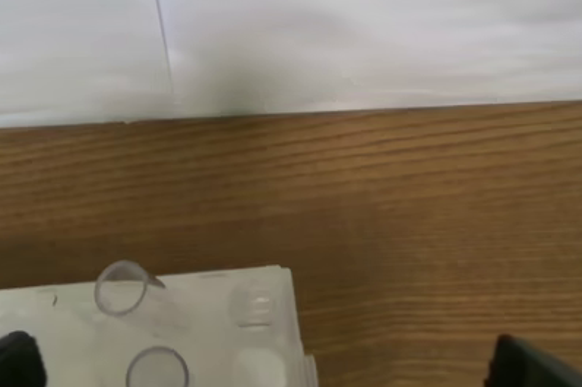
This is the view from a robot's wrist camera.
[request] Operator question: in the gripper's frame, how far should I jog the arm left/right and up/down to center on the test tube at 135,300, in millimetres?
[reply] Left: 50 mm, down: 40 mm
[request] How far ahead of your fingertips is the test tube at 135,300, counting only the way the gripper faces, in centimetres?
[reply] 7.0 cm
